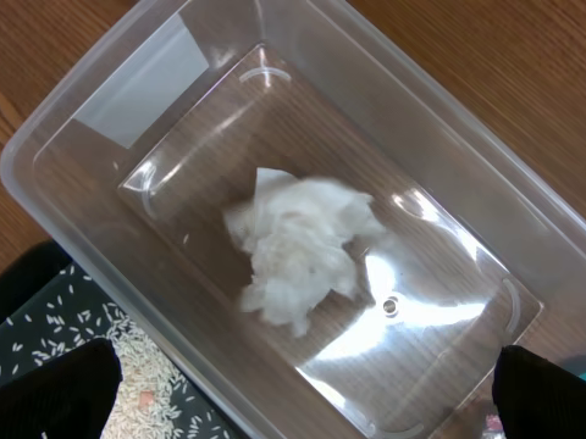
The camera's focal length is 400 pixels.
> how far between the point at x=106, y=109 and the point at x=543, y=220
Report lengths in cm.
24.9 centimetres
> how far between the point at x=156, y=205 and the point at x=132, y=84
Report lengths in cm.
9.3 centimetres
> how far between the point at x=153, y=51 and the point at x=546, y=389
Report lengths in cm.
23.6 centimetres
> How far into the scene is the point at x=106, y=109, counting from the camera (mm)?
232 millimetres
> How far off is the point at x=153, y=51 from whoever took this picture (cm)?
22.6 centimetres
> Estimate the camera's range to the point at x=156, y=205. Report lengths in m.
0.295 metres
